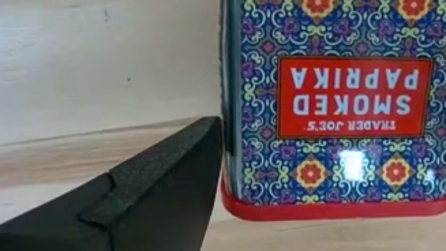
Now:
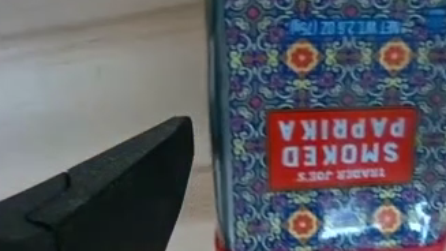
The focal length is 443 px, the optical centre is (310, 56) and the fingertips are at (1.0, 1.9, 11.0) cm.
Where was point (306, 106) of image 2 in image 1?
[320, 53]
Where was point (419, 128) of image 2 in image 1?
[434, 82]
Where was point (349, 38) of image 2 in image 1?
out of view
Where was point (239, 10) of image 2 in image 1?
out of view
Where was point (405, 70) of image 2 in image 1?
[423, 20]
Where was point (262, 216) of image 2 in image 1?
[270, 163]
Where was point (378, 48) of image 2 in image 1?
out of view
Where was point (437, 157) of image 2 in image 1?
out of view
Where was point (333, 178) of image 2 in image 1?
[343, 128]
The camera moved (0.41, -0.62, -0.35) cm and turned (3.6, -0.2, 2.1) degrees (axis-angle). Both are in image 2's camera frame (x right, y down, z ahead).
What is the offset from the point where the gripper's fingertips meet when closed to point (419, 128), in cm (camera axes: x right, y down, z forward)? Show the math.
Match in image 1: (434, 82)
Lens distortion: small
Without the rotation = (434, 82) rotated by (-3.6, 0.2, -2.1) degrees = (438, 105)
Parallax in y = 105 - 128 = -23 px
Pixels from centre = 105 - 56 = 49 px
Depth = (focal length * move down - pixels from centre * move ahead) / parallax = (443 * (-0.62) - 49 * (-0.35)) / (-23) = (-274.66 - (-17.15)) / (-23) = -257.51 / (-23) = 11.2 cm
Right of the camera = (x - centre x) * depth / focal length = (419 - 310) * 11.2 / 443 = 2.8 cm
Down from the camera = (y - centre y) * depth / focal length = (128 - 56) * 11.2 / 443 = 1.8 cm
From the fingertips = (right, down, depth) - fingertips = (2.8, 1.8, 11.2) - (1.0, 1.9, 11.0) = (1.8, -0.1, 0.2) cm
Is that point where the fingertips would close? yes
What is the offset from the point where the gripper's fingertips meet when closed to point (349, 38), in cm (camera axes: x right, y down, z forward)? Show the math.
Match in image 1: out of view, so can't triangulate
Depth by eye: about 11.2 cm
Right of the camera = (x - centre x) * depth / focal length = (349 - 310) * 11.2 / 443 = 1.0 cm
Down from the camera = (y - centre y) * depth / focal length = (38 - 56) * 11.2 / 443 = -0.5 cm
From the fingertips = (right, down, depth) - fingertips = (1.0, -0.5, 11.2) - (1.0, 1.9, 11.0) = (0.0, -2.4, 0.2) cm
Is that point where the fingertips would close? no
